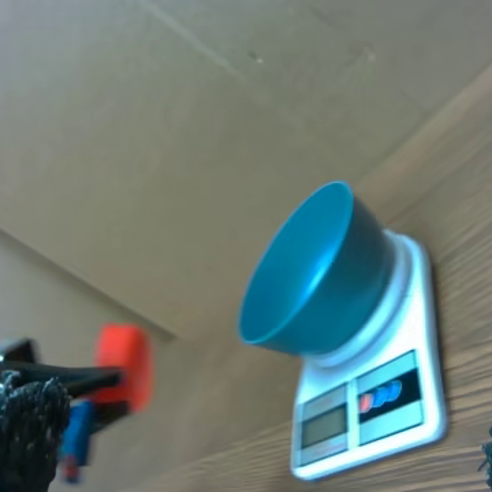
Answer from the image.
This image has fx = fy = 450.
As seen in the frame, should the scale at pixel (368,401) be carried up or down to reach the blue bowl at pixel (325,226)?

Up

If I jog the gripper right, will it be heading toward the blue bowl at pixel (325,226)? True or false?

True

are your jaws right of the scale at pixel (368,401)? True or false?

False

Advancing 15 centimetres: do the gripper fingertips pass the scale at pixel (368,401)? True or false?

False

